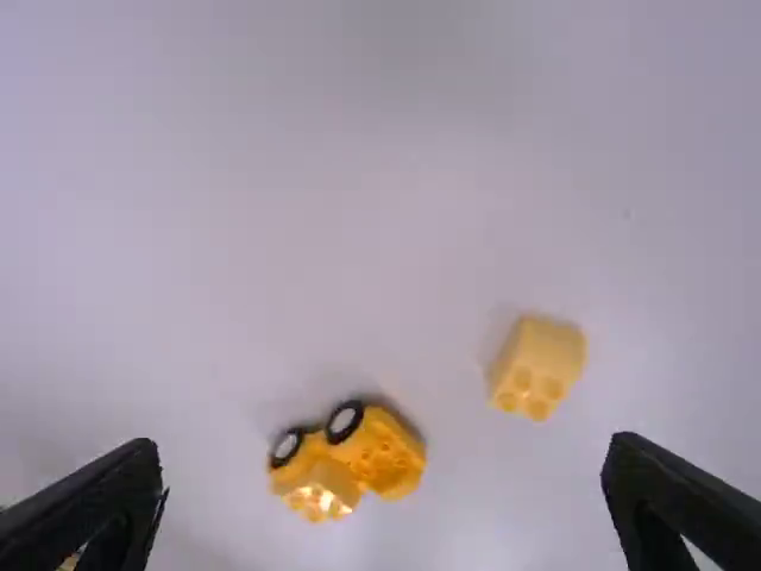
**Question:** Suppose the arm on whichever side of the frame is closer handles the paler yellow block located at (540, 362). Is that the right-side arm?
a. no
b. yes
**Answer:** b

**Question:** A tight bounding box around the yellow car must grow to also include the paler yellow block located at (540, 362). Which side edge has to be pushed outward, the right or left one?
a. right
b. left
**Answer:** a

